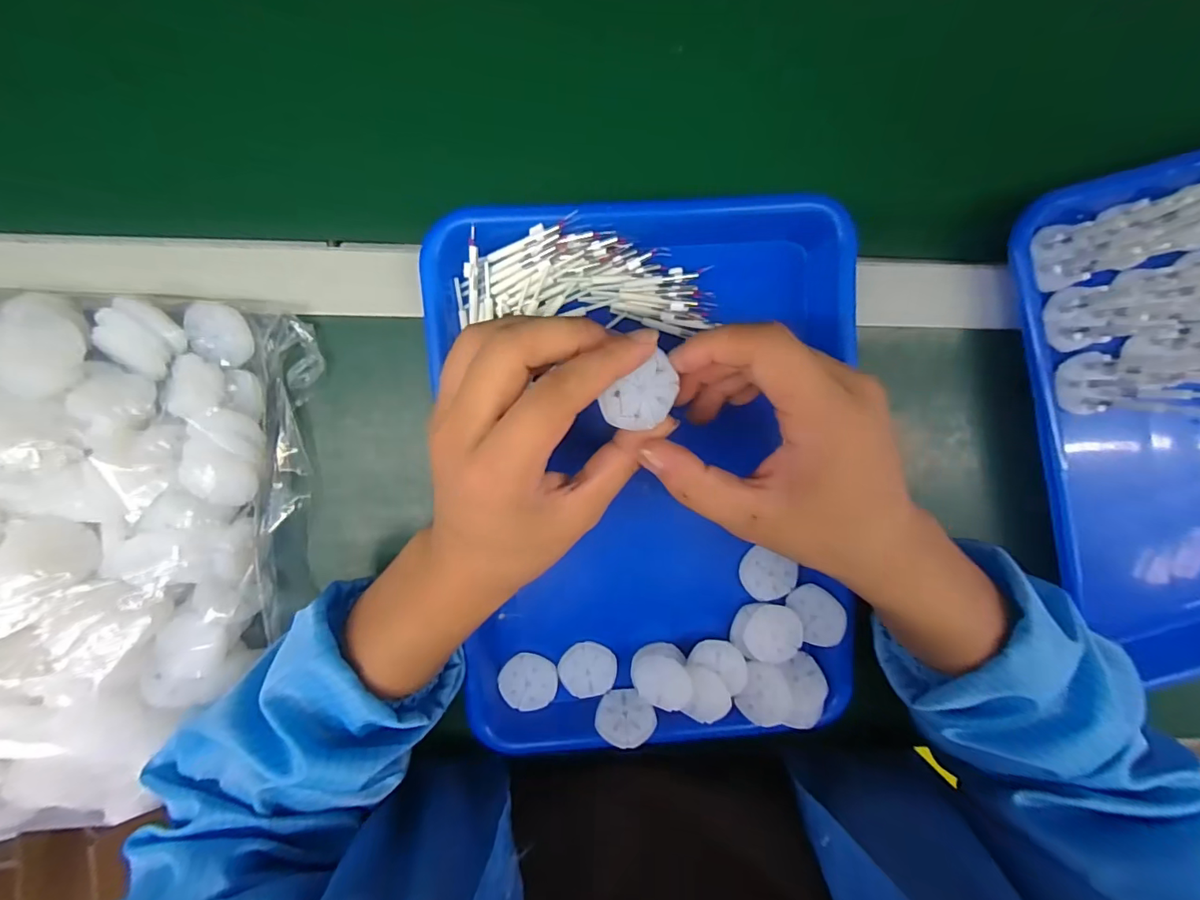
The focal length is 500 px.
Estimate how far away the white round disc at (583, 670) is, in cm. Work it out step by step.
Edge pixels: (557, 669), (617, 669)
True span ≈ 4.0 cm
Span in pixels = 617 - 557 = 60 px
Distance from the camera = focal length * true span / span in pixels = 500 * 4.0 / 60 = 33.3 cm
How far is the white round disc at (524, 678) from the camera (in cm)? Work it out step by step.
Edge pixels: (497, 682), (558, 682)
True span ≈ 4.1 cm
Span in pixels = 558 - 497 = 61 px
Distance from the camera = focal length * true span / span in pixels = 500 * 4.1 / 61 = 33.6 cm
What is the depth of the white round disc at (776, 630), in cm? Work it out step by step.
Edge pixels: (742, 634), (803, 634)
True span ≈ 4.0 cm
Span in pixels = 803 - 742 = 61 px
Distance from the camera = focal length * true span / span in pixels = 500 * 4.0 / 61 = 32.8 cm
